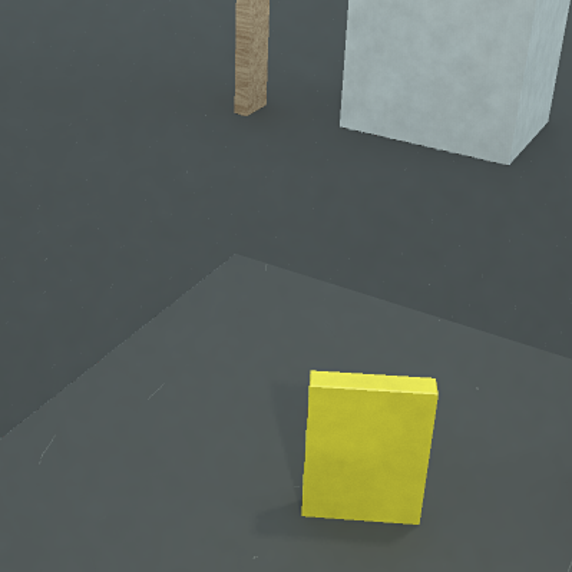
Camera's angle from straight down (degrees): 59°
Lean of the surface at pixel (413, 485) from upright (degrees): 0°
